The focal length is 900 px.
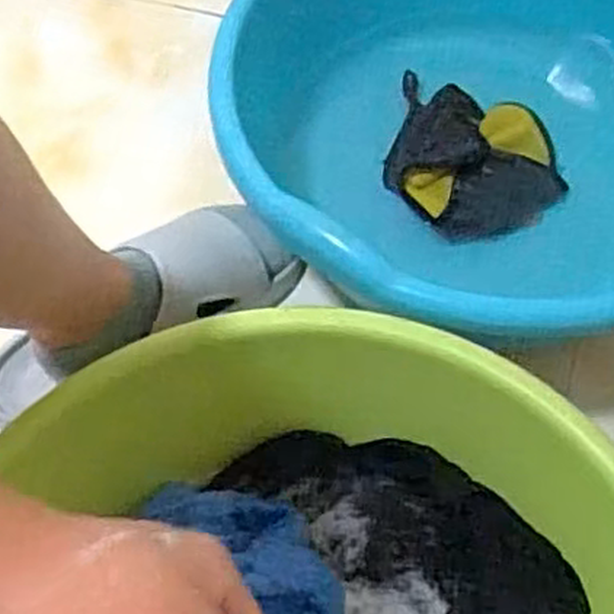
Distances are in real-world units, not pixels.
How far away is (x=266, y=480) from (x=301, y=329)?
0.445ft

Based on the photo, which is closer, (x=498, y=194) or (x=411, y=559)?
(x=411, y=559)

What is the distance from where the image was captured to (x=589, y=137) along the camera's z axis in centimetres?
78.9

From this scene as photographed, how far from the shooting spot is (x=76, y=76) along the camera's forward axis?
0.911 meters

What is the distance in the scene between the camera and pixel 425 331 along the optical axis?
575mm

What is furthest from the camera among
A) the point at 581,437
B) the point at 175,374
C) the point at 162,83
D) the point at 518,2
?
the point at 162,83

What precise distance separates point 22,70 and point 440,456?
590 millimetres

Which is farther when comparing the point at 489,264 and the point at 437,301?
the point at 489,264

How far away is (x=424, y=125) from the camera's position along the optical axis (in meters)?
0.815

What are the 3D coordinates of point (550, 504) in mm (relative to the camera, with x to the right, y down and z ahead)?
(155, 125, 576)

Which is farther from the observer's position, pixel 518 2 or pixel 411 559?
pixel 518 2

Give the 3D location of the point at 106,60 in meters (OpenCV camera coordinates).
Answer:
(-0.208, -0.256, 0.921)

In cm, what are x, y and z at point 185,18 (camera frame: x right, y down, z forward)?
(-12.9, -30.8, 94.0)

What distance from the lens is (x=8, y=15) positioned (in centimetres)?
94.5

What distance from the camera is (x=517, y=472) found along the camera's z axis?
585 millimetres

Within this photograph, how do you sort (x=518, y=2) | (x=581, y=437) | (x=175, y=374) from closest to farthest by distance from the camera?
(x=581, y=437) < (x=175, y=374) < (x=518, y=2)

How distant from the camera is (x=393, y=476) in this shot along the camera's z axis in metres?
0.637

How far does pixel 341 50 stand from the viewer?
0.824 meters

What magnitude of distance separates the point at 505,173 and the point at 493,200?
3.2 centimetres

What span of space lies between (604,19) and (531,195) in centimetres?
17.6

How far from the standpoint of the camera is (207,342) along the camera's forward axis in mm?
580

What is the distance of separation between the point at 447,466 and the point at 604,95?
38.2cm

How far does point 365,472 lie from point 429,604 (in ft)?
0.317
